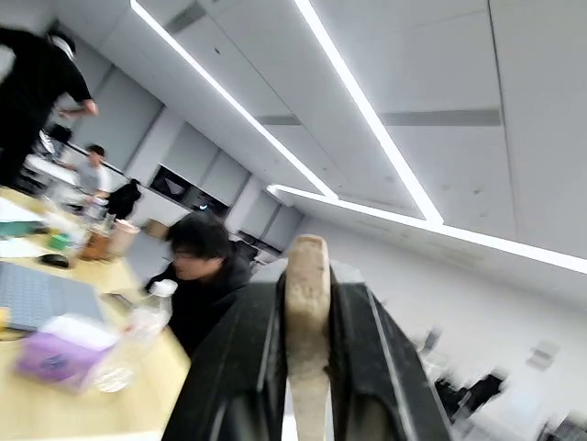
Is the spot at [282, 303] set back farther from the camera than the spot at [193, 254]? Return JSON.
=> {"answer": false}
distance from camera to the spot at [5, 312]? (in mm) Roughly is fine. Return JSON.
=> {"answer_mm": 546}
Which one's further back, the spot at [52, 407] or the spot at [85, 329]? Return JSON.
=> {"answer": "spot at [85, 329]"}
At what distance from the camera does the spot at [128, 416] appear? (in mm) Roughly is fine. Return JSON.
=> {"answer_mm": 492}
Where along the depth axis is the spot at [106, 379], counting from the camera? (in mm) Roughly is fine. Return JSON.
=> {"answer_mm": 540}
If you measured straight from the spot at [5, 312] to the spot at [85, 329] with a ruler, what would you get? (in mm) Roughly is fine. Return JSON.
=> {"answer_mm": 176}
